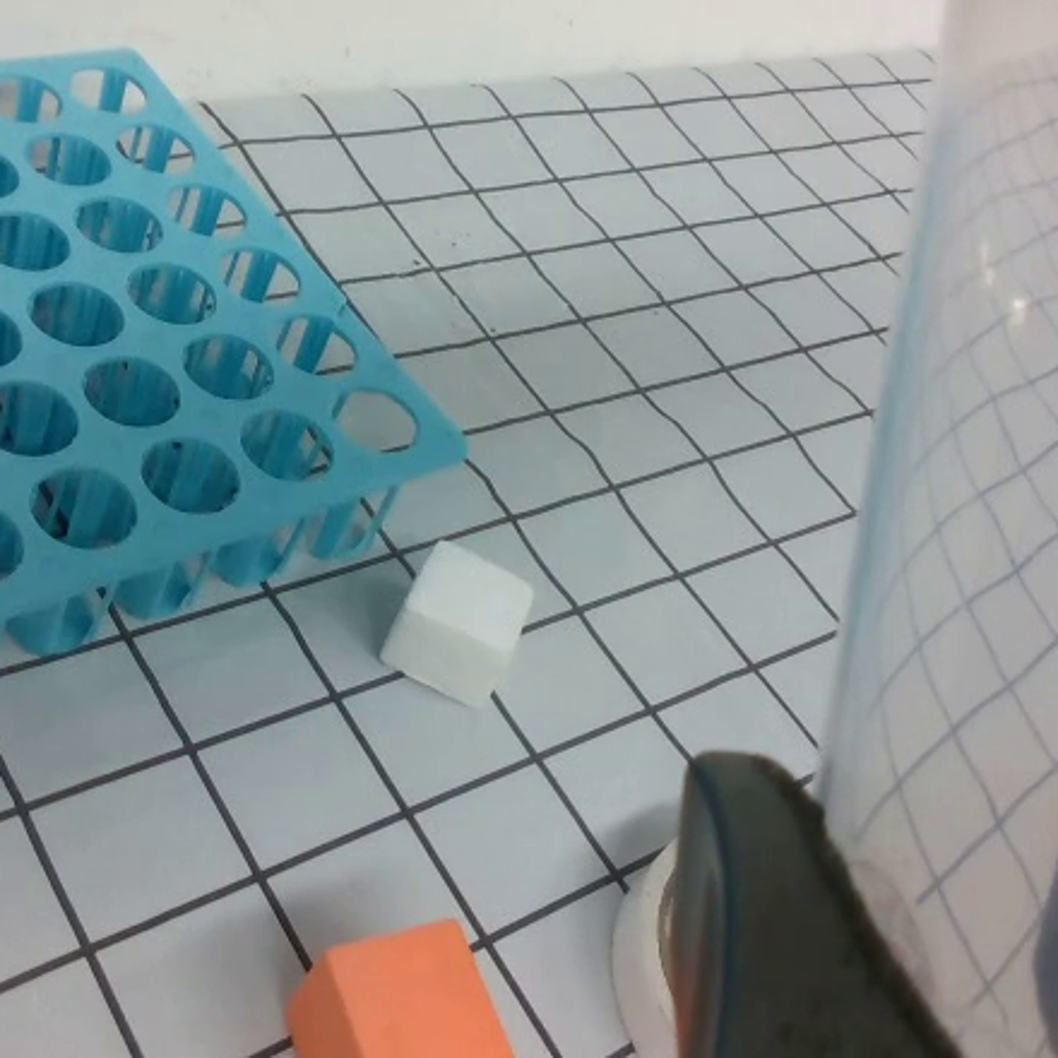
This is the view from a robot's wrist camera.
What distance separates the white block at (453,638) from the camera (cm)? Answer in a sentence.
The range from the camera to the white block at (453,638) is 42.8 cm.
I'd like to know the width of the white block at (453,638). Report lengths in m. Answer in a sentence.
A grasp on the white block at (453,638) requires a jaw opening of about 0.034 m.
